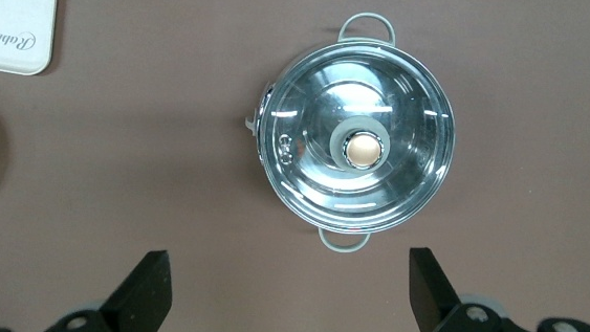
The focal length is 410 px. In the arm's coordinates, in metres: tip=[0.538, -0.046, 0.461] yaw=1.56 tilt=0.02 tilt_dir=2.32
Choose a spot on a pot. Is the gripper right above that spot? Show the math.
Pot: pixel (352, 125)
Where the gripper would land: (303, 121)
Gap right in the image ≈ 0.057 m
Gap up in the image ≈ 0.010 m
Image right, in the arm's axes = (cos(yaw), sin(yaw)) = (cos(1.56), sin(1.56)) = (0.011, 1.000)
Image up, in the arm's axes = (-sin(yaw), cos(yaw)) = (-1.000, 0.011)
Move = gap right × image right + gap up × image up = 0.057 × (0.011, 1.000) + 0.010 × (-1.000, 0.011) = (-0.009, 0.057) m
New position = tip + move = (0.538, -0.046) + (-0.009, 0.057) = (0.529, 0.011) m
Length of the move = √((-0.009)² + 0.057²) = 0.058 m
Lined up (within 0.02 m)? 0.058 ≥ 0.02, so no
